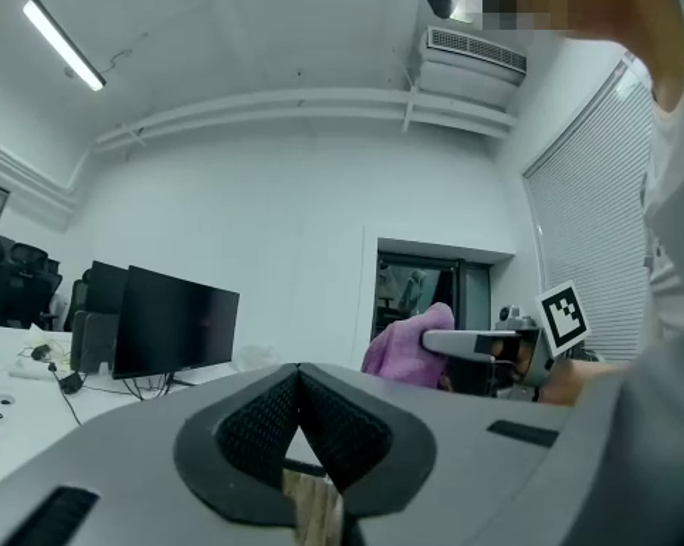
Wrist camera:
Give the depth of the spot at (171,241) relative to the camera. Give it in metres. 1.619m
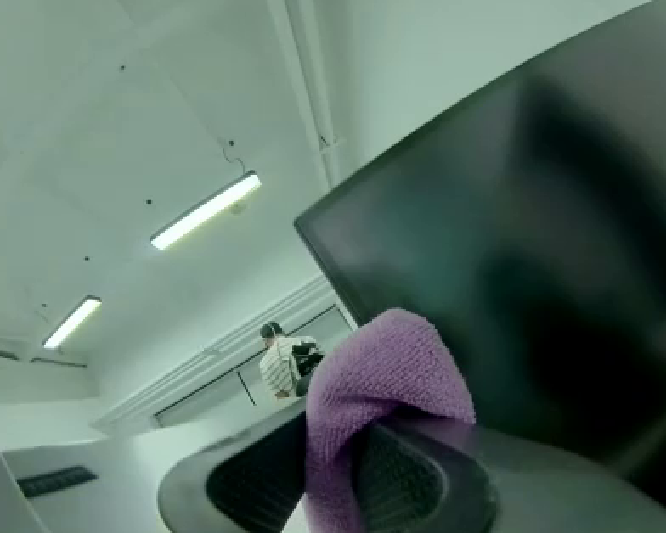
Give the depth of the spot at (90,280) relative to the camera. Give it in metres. 2.607m
